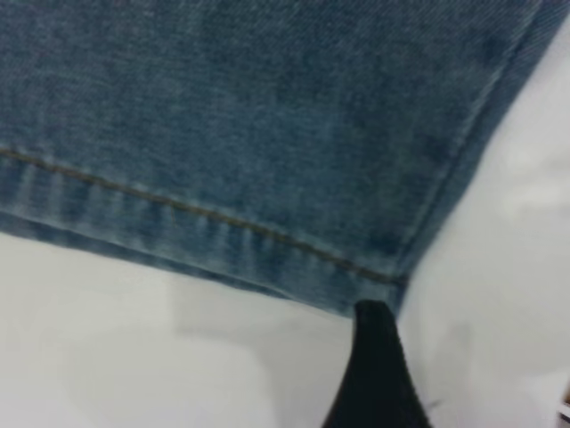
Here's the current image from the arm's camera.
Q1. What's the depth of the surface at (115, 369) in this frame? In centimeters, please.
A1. Approx. 18.0cm

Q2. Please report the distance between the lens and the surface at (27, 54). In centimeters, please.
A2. Approx. 14.3cm

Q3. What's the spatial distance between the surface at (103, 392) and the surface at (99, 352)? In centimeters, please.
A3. Approx. 1.5cm

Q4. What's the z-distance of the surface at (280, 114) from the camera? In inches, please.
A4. Approx. 6.0in

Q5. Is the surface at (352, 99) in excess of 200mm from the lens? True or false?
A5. False

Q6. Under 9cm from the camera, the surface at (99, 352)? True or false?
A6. False

